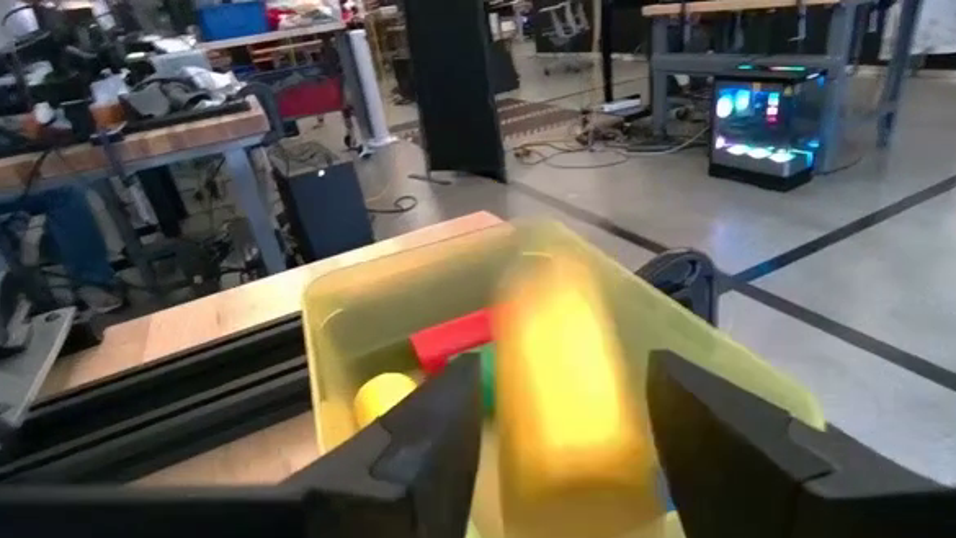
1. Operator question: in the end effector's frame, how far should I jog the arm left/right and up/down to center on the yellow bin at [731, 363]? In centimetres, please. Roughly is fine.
right 6, then down 2
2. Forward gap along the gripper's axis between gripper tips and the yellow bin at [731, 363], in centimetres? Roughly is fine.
5
